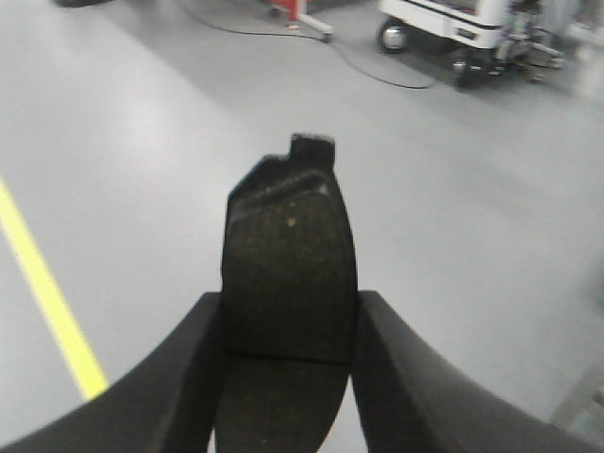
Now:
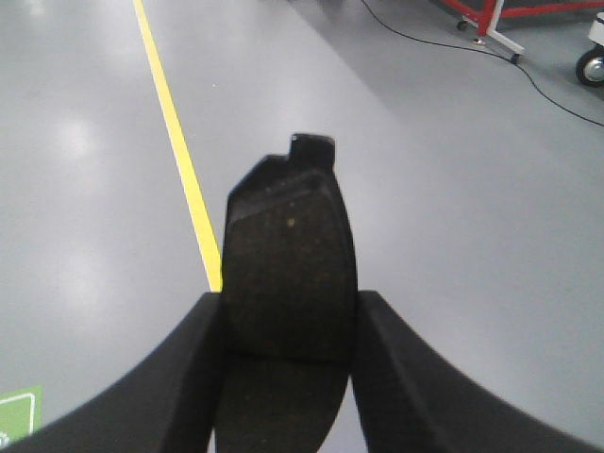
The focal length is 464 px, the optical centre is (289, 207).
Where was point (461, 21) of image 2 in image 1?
[272, 8]
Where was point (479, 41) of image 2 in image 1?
[292, 25]
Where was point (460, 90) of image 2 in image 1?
[282, 75]
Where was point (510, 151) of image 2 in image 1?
[333, 124]
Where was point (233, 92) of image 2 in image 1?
[47, 113]
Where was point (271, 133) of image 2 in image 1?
[97, 150]
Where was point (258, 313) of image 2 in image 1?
moved
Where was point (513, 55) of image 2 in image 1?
[324, 35]
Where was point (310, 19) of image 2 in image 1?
[123, 24]
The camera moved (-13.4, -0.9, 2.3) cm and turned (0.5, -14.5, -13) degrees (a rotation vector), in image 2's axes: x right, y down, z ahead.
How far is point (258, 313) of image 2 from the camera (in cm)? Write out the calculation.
Same point in image 1: it moved, so can't triangulate
Depth ≈ 12.1 cm
